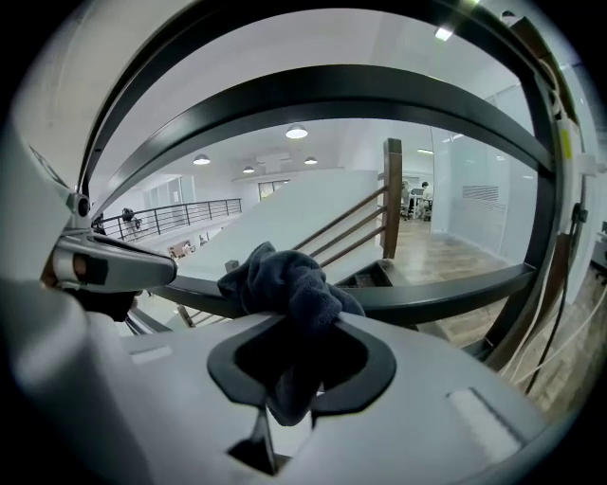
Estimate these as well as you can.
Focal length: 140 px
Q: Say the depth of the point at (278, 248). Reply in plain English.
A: Its depth is about 6 feet.
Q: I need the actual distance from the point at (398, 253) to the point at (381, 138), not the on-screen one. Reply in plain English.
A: ~6 feet
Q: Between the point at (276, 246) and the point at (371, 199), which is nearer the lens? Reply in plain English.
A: The point at (371, 199) is in front.
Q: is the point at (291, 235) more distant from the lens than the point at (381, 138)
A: no
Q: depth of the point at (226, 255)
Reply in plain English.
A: 6 feet or so.
